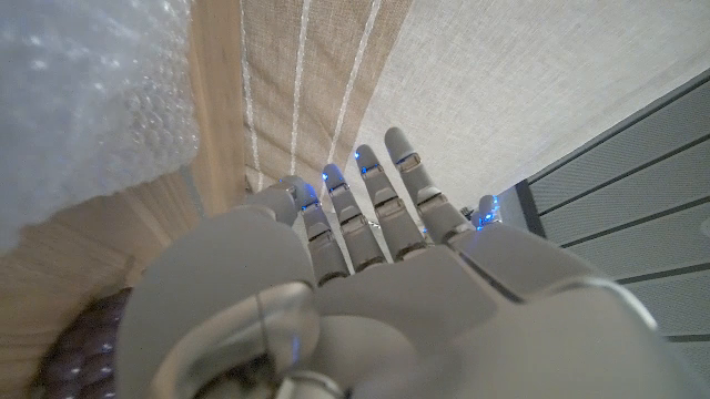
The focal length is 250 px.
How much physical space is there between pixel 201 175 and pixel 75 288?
0.782 ft

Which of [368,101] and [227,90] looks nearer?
[227,90]

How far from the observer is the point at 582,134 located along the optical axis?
0.58 metres

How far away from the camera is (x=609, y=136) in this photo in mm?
1141

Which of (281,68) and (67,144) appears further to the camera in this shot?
(281,68)

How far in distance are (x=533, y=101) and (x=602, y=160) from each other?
1029 mm

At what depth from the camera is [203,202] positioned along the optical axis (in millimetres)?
440

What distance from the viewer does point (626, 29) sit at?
0.40 metres

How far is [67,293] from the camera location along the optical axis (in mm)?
179

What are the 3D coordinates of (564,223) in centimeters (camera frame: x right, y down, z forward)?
(110.9, 8.1, 127.7)

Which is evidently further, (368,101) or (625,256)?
(625,256)

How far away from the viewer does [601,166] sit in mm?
1162

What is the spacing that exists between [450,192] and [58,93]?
0.84 m

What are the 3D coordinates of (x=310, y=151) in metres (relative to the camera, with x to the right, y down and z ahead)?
(-0.110, -0.140, 0.685)

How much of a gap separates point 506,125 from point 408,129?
0.22 metres

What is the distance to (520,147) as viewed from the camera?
24.81 inches

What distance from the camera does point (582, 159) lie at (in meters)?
1.24
